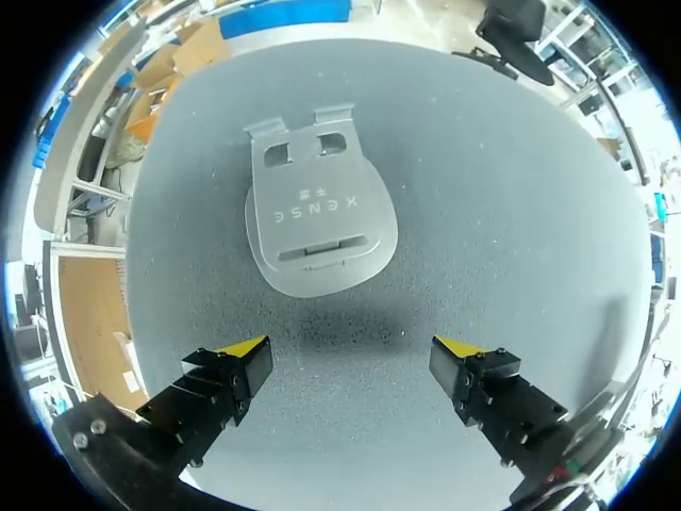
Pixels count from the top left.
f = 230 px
deeper of the spot at (369, 297) and the spot at (466, 383): spot at (369, 297)
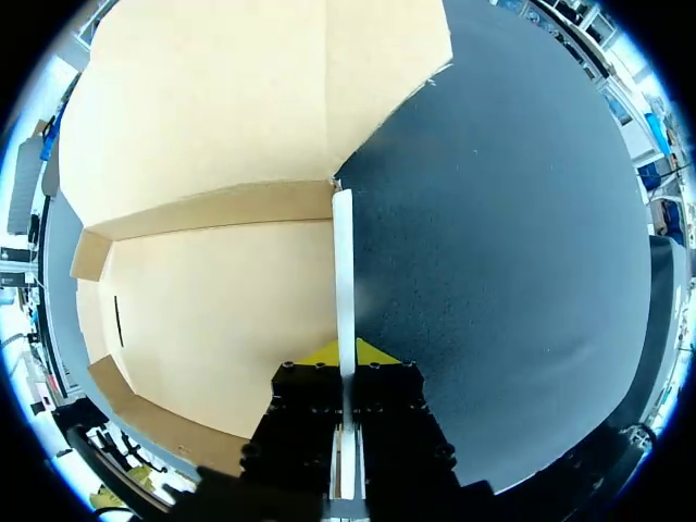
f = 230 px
deeper of the spot at (349, 268) and the spot at (221, 389): spot at (221, 389)
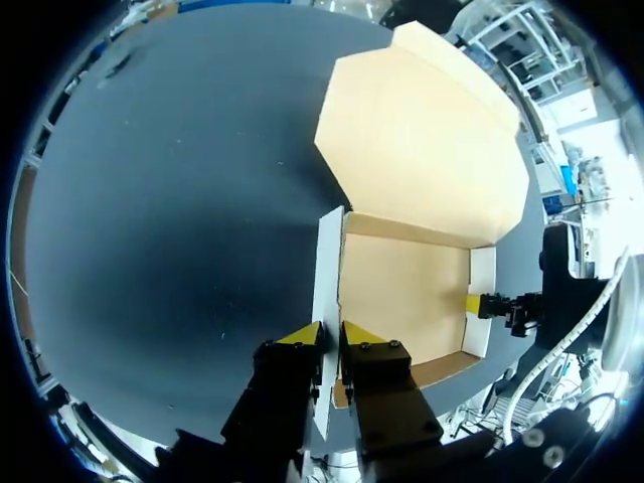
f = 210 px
deeper of the spot at (365, 132) and the spot at (300, 149): spot at (300, 149)
